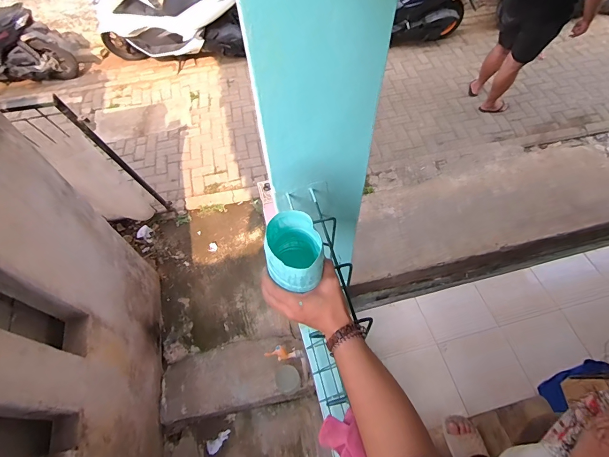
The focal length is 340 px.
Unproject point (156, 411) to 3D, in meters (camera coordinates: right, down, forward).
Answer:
(-0.933, 1.155, 2.150)

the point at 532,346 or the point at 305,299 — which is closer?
the point at 305,299

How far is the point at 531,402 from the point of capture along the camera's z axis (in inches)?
47.67

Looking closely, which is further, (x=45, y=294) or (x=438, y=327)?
(x=438, y=327)

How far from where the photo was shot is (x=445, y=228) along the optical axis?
253.5 centimetres

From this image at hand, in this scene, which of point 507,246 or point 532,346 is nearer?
point 532,346

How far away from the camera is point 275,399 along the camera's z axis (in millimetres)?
2152

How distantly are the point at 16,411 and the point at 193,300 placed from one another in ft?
4.275

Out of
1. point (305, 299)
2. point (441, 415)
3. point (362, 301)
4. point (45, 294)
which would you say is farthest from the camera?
point (362, 301)

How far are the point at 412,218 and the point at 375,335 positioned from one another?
0.939 meters

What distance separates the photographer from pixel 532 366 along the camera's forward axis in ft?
6.809

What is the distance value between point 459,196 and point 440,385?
1414 mm

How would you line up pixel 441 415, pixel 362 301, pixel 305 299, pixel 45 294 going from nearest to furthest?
pixel 305 299 < pixel 45 294 < pixel 441 415 < pixel 362 301

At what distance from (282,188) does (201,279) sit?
2193 mm

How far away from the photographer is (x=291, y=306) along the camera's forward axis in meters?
0.491

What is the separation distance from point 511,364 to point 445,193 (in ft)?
4.220

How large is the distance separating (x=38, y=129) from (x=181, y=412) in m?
1.837

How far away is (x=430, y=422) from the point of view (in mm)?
2001

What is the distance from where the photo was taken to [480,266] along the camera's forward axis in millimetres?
2475

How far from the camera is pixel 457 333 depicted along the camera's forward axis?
2.144m

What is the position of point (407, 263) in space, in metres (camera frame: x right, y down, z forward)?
(0.735, 0.248, 2.421)

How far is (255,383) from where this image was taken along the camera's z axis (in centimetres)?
219.4

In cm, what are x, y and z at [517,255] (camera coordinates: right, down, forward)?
(156.4, 19.8, 250.6)
